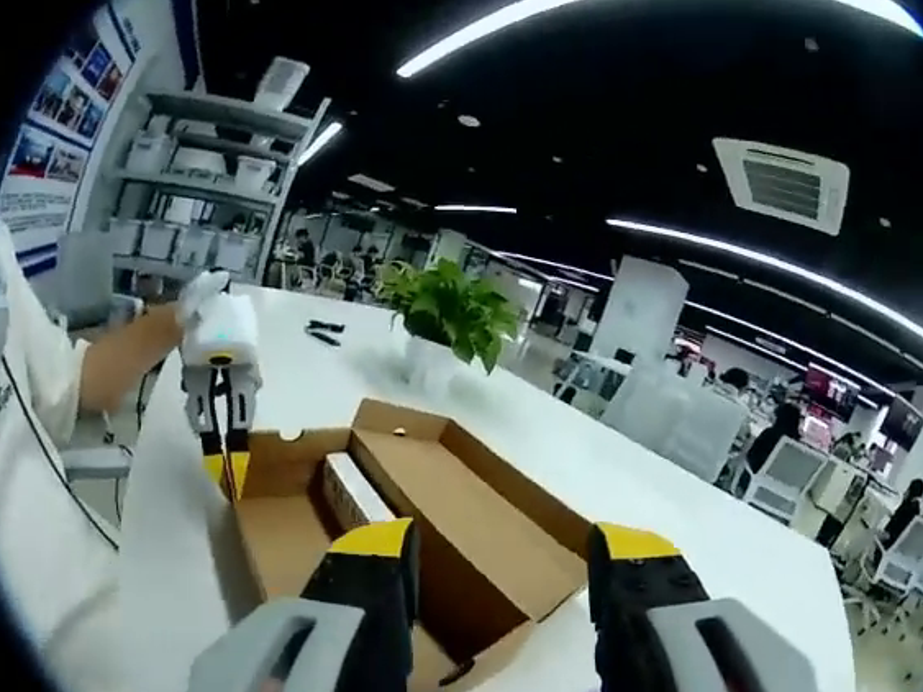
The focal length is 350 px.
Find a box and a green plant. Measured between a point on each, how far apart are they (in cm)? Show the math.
Box: pixel (502, 548), depth ≈ 28.7 cm
Green plant: pixel (454, 310), depth ≈ 80.9 cm
Difference in the image plane ≈ 32.1 cm
Depth difference = 80.9 − 28.7 = 52.2 cm
Distance = √(difference in the image plane² + depth difference²) = √(32.1² + 52.2²) = 61.3 cm
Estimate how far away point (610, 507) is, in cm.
57.7
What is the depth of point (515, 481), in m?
0.407
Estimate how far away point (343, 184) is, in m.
4.674
